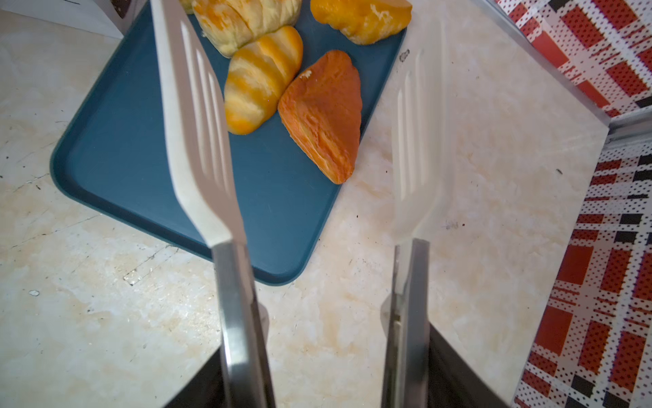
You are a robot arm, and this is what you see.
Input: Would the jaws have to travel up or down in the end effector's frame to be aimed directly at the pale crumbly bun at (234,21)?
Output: up
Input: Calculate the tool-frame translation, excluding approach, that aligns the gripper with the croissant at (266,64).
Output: 64 millimetres to the left / 98 millimetres up
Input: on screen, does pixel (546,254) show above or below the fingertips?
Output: above
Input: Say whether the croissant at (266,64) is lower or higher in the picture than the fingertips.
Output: higher
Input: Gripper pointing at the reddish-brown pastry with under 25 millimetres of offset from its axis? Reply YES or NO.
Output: NO
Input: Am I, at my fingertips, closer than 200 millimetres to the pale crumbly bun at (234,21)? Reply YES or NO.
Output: NO
